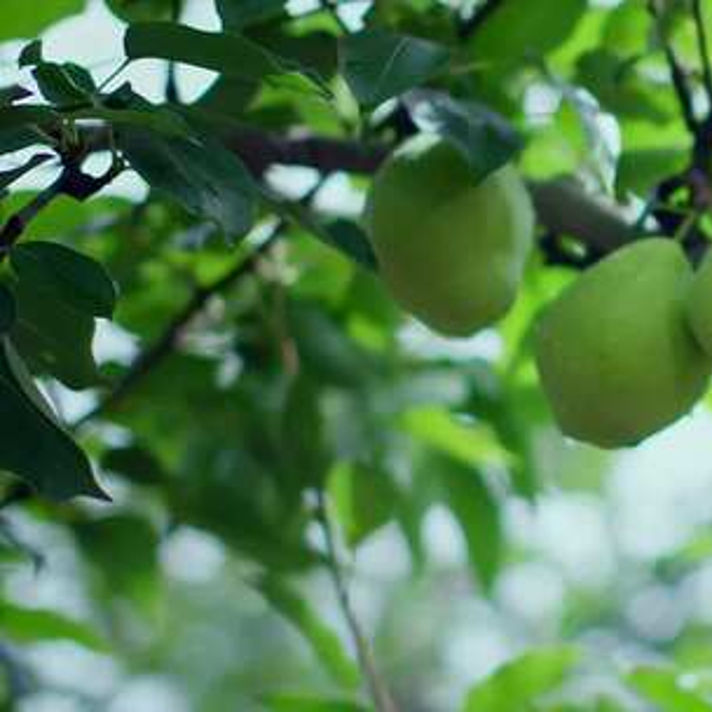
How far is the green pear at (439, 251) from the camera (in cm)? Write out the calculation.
Opposite edges: (447, 143), (448, 337)
Actual span ≈ 6.8 cm
Span in the image = √((448 - 447)² + (337 - 143)²) = 194 px
Focal length ≈ 4500 px
Depth = focal length · actual span / span in the image = 4500 · 6.8 / 194 = 157.7 cm
